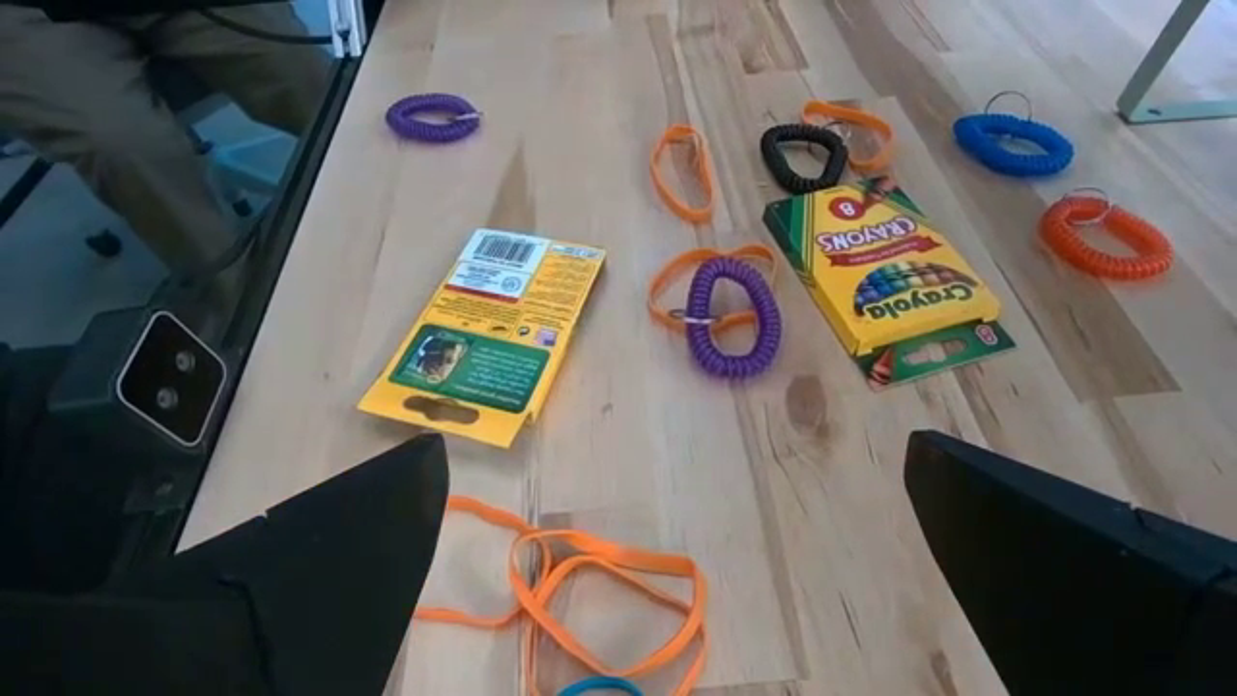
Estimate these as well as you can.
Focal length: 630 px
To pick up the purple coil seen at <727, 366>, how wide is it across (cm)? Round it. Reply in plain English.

The purple coil seen at <727, 366> measures 4 cm across.

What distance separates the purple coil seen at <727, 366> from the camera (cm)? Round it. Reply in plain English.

Relative to the camera, the purple coil seen at <727, 366> sits at a depth of 26 cm.

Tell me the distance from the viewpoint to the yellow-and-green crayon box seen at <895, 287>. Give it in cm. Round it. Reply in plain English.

The yellow-and-green crayon box seen at <895, 287> lies at roughly 28 cm from the camera.

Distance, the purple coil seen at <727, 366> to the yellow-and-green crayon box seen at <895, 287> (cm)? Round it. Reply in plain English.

Measured point to point, the purple coil seen at <727, 366> and the yellow-and-green crayon box seen at <895, 287> are 9 cm apart.

